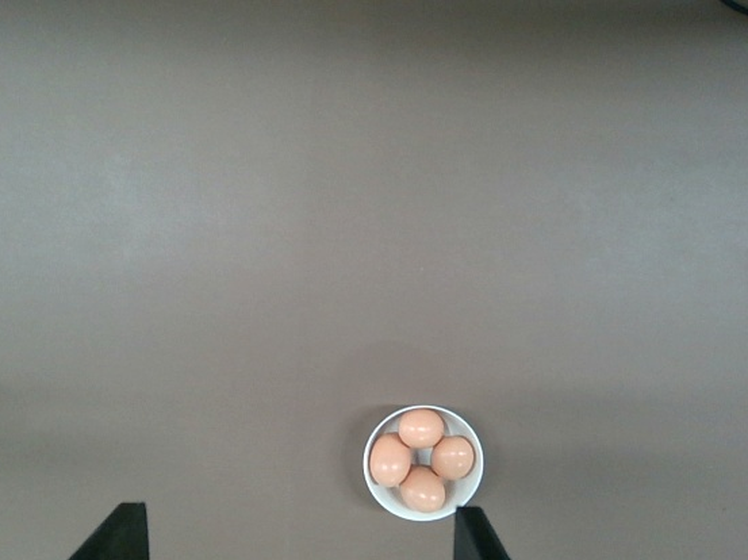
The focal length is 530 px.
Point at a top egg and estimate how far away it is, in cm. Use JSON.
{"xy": [422, 426], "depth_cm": 51.2}
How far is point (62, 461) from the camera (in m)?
0.578
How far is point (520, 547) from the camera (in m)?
0.571
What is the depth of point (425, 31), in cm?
52.3
